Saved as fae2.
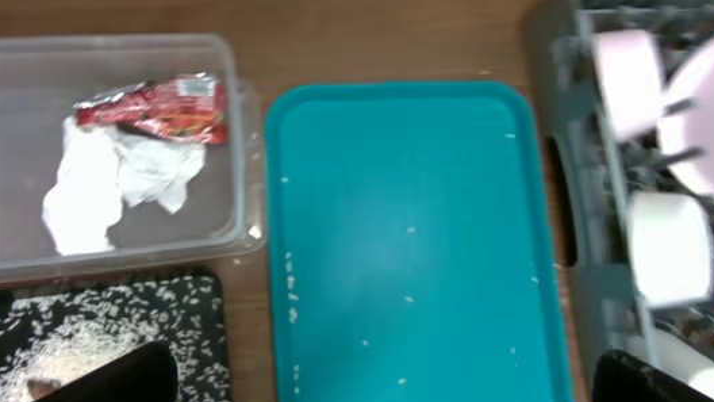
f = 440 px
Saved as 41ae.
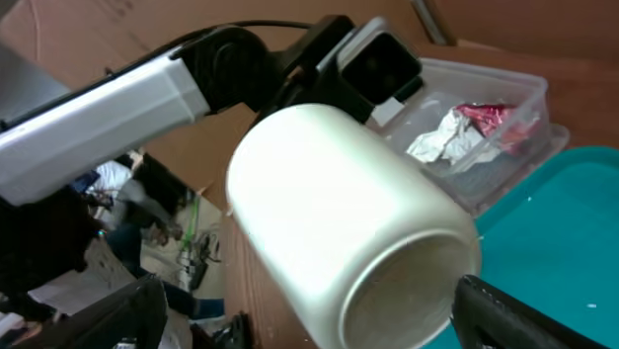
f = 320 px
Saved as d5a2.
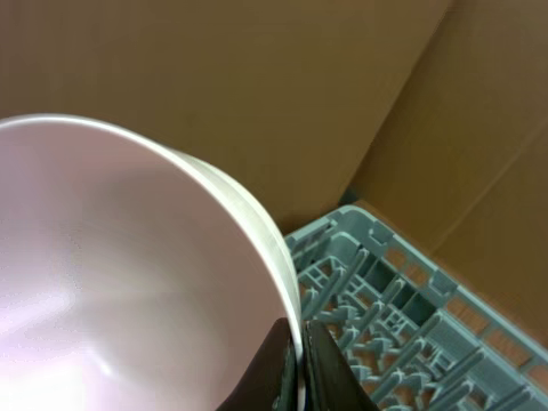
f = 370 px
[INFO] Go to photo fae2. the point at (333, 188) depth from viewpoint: 48.2 centimeters
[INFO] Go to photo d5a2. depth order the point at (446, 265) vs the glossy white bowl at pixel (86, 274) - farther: the point at (446, 265)
